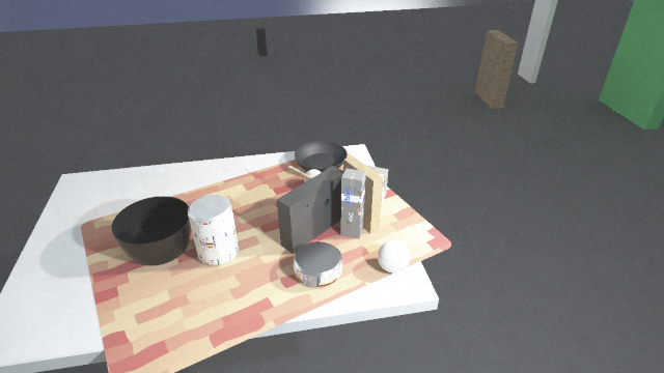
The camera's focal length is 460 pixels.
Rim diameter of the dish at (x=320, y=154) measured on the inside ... 12.1cm
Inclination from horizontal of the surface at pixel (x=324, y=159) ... 1°
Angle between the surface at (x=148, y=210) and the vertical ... 10°
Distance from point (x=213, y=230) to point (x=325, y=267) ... 19.9cm
